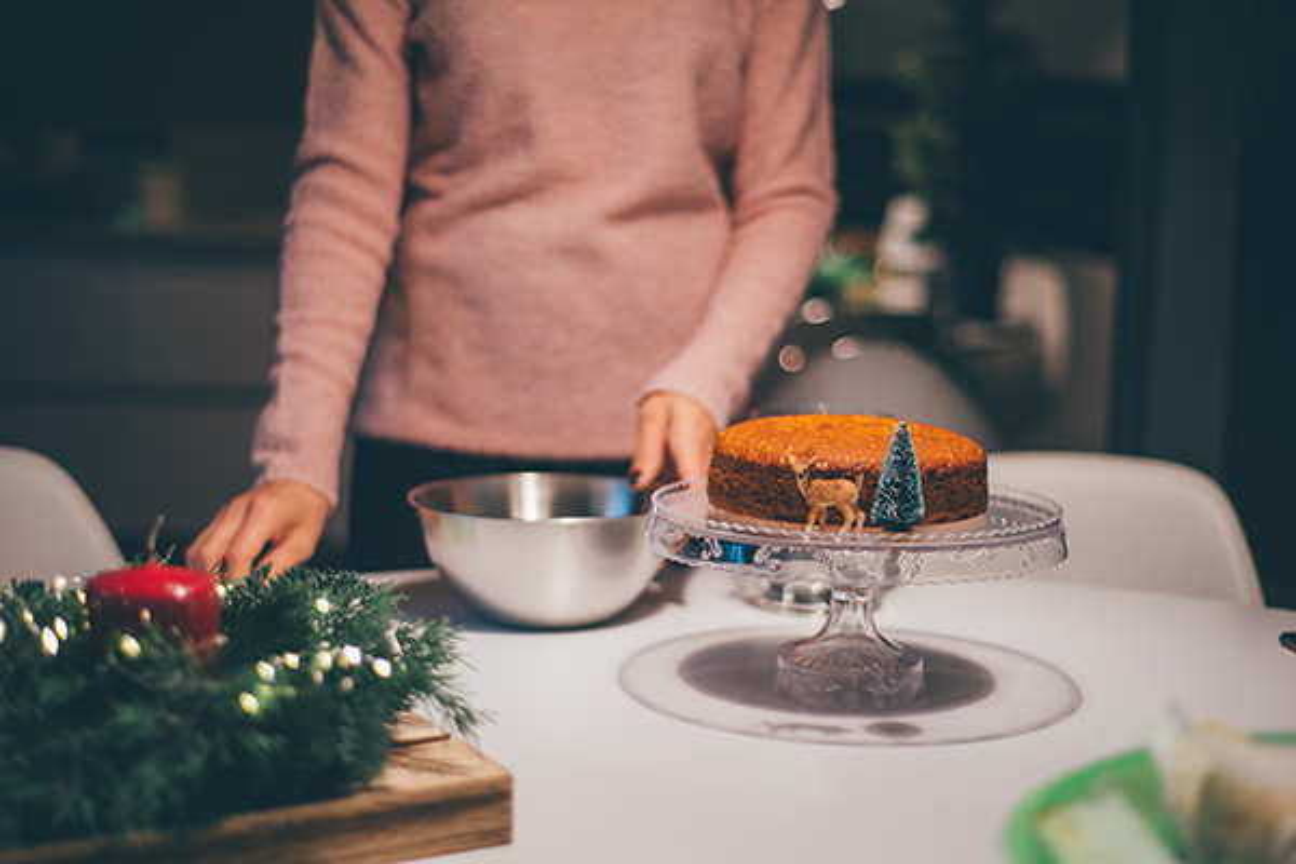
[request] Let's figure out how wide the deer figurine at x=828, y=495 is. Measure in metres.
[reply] 0.05 m
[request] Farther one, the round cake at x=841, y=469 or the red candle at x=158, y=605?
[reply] the round cake
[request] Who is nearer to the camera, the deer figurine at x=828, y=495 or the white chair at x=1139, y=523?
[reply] the deer figurine
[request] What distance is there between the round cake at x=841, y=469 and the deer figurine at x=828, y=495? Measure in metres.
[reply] 0.05 m
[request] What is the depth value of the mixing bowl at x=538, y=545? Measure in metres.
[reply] 1.36 m
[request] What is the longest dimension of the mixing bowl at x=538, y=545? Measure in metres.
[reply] 0.18 m
